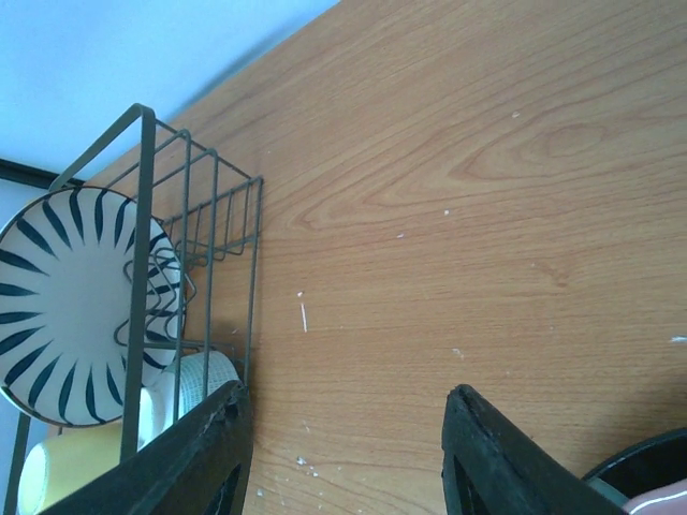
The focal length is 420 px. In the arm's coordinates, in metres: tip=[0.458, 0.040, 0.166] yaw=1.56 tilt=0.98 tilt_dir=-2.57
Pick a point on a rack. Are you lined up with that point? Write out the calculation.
Rack: at (208, 220)
Where the gripper would land if it went straight down: (550, 385)
Error right in the picture: about -0.324 m
Error up in the picture: about 0.170 m
Picture right, in the arm's axes = (cos(yaw), sin(yaw)) = (cos(1.56), sin(1.56)) = (0.011, 1.000)
Picture up, in the arm's axes = (-sin(yaw), cos(yaw)) = (-1.000, 0.011)
Move = error right * picture right + error up * picture up = -0.324 * (0.011, 1.000) + 0.170 * (-1.000, 0.011) = (-0.174, -0.322) m
New position = tip + move = (0.458, 0.040) + (-0.174, -0.322) = (0.284, -0.282) m
Distance to move = sqrt((-0.174)^2 + (-0.322)^2) = 0.366 m
Lined up (within 0.02 m)? 0.366 >= 0.02, so no
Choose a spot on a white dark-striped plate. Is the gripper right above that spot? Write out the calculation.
White dark-striped plate: at (68, 246)
Where the gripper would land if it went straight down: (550, 385)
Error right in the picture: about -0.334 m
Error up in the picture: about 0.113 m
Picture right, in the arm's axes = (cos(yaw), sin(yaw)) = (cos(1.56), sin(1.56)) = (0.011, 1.000)
Picture up, in the arm's axes = (-sin(yaw), cos(yaw)) = (-1.000, 0.011)
Move = error right * picture right + error up * picture up = -0.334 * (0.011, 1.000) + 0.113 * (-1.000, 0.011) = (-0.117, -0.333) m
New position = tip + move = (0.458, 0.040) + (-0.117, -0.333) = (0.341, -0.293) m
Distance to move = sqrt((-0.117)^2 + (-0.333)^2) = 0.353 m
Lined up (within 0.02 m)? 0.353 >= 0.02, so no
